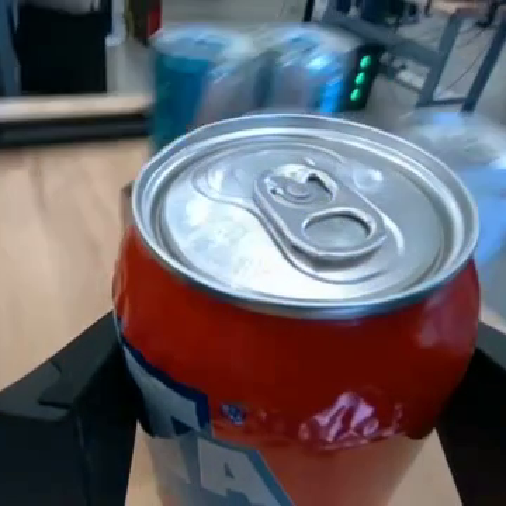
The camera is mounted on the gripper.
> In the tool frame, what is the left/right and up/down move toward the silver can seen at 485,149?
Right: 3.7 in, up: 1.2 in.
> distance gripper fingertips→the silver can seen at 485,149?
Roughly 5.3 in.
